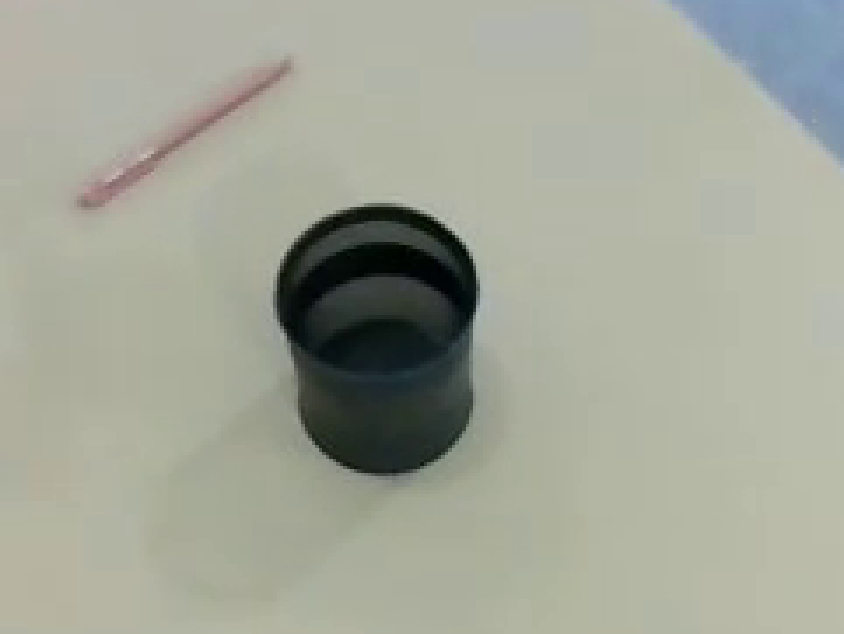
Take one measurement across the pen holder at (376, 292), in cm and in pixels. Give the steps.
Actual size: about 11.6 cm
Opposite edges: (376, 208), (376, 471)
Size in pixels = 471 - 208 = 263 px
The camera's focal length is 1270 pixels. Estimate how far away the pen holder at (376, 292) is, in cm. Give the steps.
Distance from the camera = focal length * actual size / size in pixels = 1270 * 11.6 / 263 = 56.0 cm
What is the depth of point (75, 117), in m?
0.688
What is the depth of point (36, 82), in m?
0.701
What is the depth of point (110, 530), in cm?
57.7
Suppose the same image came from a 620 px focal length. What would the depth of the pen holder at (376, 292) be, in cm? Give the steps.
Distance from the camera = focal length * actual size / size in pixels = 620 * 11.6 / 263 = 27.3 cm
